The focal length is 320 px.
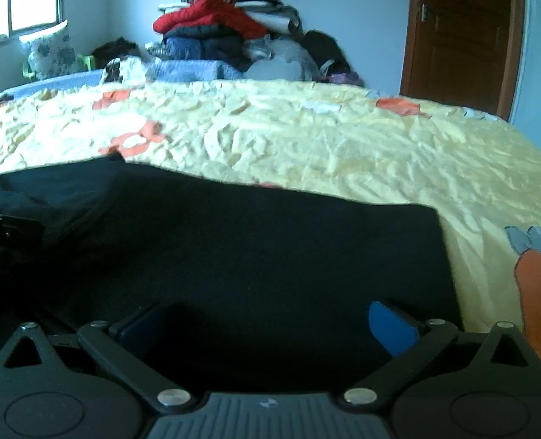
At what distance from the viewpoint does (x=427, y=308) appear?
0.456 ft

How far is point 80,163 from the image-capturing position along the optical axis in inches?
10.65

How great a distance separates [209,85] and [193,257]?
0.576 metres

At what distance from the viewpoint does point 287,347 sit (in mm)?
124

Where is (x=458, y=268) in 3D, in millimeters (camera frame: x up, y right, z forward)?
(-30, 120, 175)

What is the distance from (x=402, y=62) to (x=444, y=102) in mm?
444

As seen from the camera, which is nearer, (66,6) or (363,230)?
(363,230)

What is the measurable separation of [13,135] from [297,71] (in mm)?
1701

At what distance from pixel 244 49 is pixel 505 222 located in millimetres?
1929

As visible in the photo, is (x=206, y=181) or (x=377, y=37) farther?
(x=377, y=37)

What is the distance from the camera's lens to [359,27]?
200.0 centimetres

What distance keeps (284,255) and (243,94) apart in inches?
18.24

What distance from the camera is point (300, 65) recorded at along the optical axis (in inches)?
71.88

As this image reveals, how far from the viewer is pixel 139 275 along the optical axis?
15.7 cm

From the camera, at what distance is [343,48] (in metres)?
2.121

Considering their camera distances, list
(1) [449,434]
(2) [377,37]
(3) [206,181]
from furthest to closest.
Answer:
(2) [377,37] → (3) [206,181] → (1) [449,434]

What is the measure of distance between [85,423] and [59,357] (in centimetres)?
2.7

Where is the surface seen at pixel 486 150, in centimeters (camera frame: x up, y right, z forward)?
(9.9, 29.9, 35.9)

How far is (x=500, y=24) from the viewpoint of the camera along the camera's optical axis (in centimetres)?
158.2

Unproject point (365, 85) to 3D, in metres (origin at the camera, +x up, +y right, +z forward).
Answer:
(1.046, 0.733, 2.237)

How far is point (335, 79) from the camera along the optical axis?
78.74 inches

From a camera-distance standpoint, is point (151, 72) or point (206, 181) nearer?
point (206, 181)

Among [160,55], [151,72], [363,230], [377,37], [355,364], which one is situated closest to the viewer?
[355,364]
